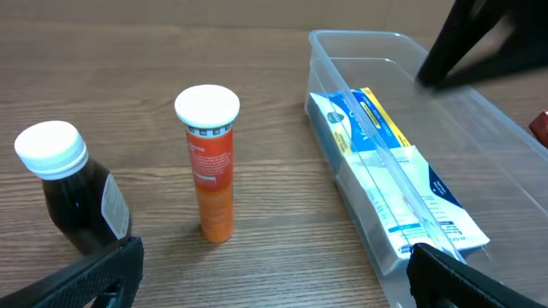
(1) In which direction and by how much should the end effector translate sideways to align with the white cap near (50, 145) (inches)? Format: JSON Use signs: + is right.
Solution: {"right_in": -4.8}
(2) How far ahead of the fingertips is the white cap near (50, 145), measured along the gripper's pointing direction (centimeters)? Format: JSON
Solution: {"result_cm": 6.5}
